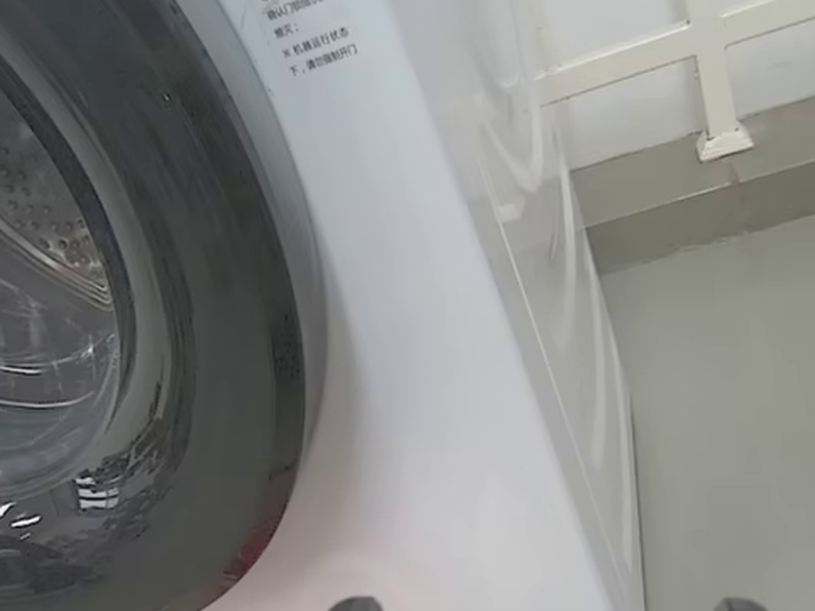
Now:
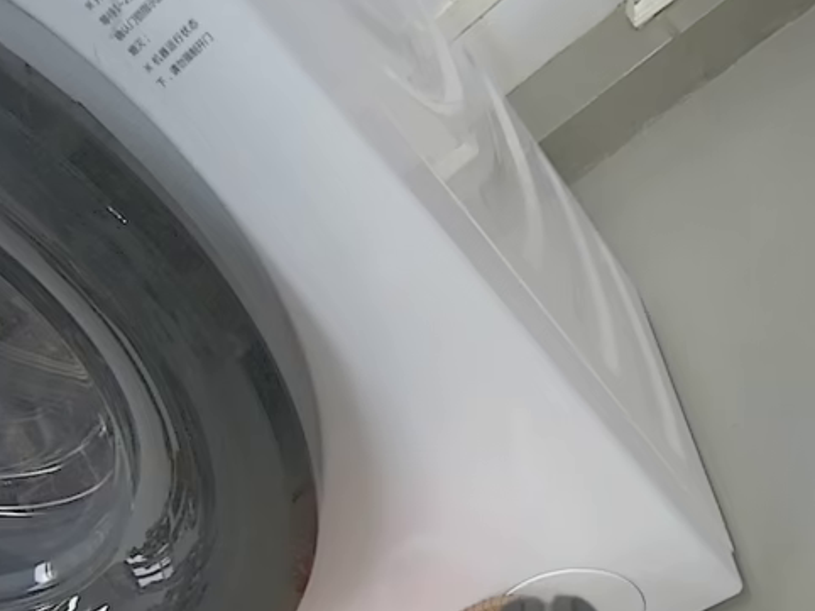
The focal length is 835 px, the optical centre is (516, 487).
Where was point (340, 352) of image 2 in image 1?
[359, 364]
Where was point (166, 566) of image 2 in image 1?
[112, 496]
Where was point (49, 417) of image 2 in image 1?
[45, 320]
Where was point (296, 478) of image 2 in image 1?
[275, 466]
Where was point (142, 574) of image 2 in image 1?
[87, 496]
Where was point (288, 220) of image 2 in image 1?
[359, 230]
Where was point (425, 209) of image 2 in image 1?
[487, 264]
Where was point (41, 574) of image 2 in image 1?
out of view
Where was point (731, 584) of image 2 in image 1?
out of view
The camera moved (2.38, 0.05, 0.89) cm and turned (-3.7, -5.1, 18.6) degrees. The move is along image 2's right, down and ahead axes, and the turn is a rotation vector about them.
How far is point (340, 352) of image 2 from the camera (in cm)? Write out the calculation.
Match in image 1: (359, 364)
Lens distortion: small
Corrected for the turn = (359, 364) rotated by (3.7, 5.1, -18.6) degrees = (393, 356)
Disparity in x = 393 − 340 = 53 px
Pixels from centre = 393 − 516 = -123 px
Depth = (focal length × move right − pixels from centre × move ahead) ÷ disparity = (835 × 2.38 − (-123) × 0.89) ÷ 53 = (1987.3 − (-109.47)) ÷ 53 = 2096.77 ÷ 53 = 39.6 cm
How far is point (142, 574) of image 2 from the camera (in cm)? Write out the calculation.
Match in image 1: (87, 496)
Lens distortion: small
Corrected for the turn = (87, 496) rotated by (3.7, 5.1, -18.6) degrees = (193, 563)
Disparity in x = 193 − 142 = 51 px
Pixels from centre = 193 − 516 = -323 px
Depth = (focal length × move right − pixels from centre × move ahead) ÷ disparity = (835 × 2.38 − (-323) × 0.89) ÷ 51 = (1987.3 − (-287.47)) ÷ 51 = 2274.77 ÷ 51 = 44.6 cm
